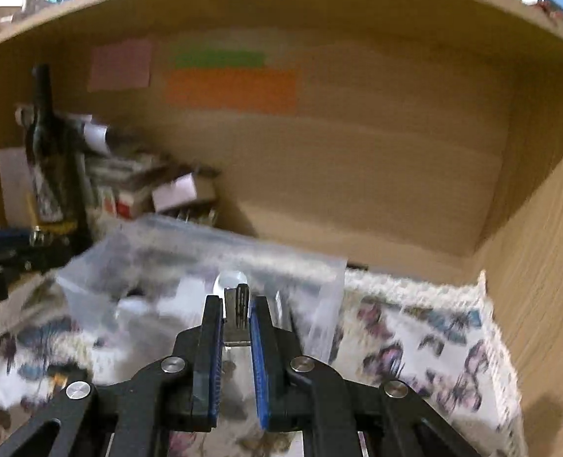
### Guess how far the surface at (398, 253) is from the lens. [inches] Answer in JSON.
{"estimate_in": 17.8}

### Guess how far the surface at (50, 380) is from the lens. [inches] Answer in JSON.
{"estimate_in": 7.8}

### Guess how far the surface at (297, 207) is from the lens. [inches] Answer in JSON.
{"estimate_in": 18.2}

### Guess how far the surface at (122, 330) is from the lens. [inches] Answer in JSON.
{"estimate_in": 9.0}

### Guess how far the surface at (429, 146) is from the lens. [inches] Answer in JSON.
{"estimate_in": 14.8}

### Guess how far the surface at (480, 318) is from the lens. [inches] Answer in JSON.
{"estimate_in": 12.9}

